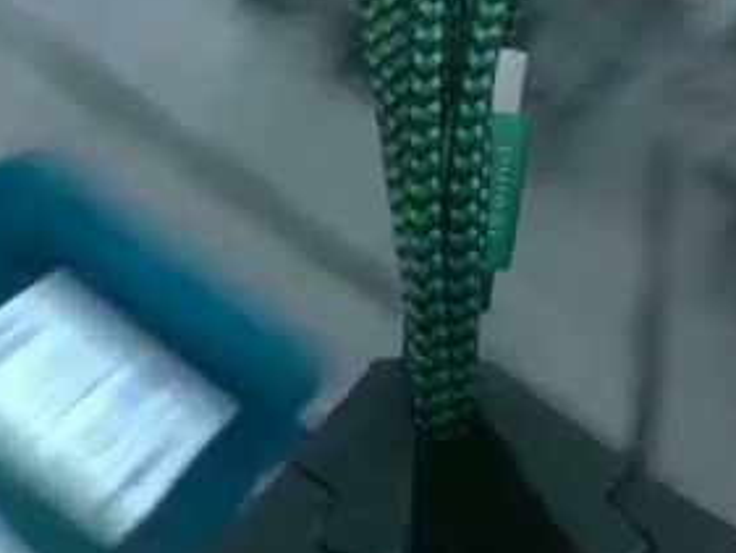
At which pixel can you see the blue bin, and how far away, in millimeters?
(74, 216), 422 millimeters

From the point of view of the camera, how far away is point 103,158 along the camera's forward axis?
6.356 ft

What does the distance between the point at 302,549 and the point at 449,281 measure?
3.4cm

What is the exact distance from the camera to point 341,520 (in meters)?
0.065

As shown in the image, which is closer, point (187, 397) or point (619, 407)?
point (187, 397)

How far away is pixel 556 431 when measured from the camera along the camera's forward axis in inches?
3.29

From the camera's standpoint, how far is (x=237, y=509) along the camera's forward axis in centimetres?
39.4

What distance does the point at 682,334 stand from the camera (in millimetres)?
2695

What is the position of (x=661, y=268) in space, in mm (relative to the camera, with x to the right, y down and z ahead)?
(1015, -29, 2957)

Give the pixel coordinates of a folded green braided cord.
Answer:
(441, 163)

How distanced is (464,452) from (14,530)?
29.4 cm

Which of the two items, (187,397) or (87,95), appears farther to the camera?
(87,95)

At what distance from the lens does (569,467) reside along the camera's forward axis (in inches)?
2.96

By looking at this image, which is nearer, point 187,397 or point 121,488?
point 121,488

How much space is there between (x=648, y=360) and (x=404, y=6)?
2.549 m

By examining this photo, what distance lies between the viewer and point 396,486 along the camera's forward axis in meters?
0.071

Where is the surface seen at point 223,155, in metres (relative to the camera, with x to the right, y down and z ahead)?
(-0.374, -0.312, 2.177)

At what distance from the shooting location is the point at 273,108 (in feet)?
8.123

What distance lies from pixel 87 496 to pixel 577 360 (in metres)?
2.052
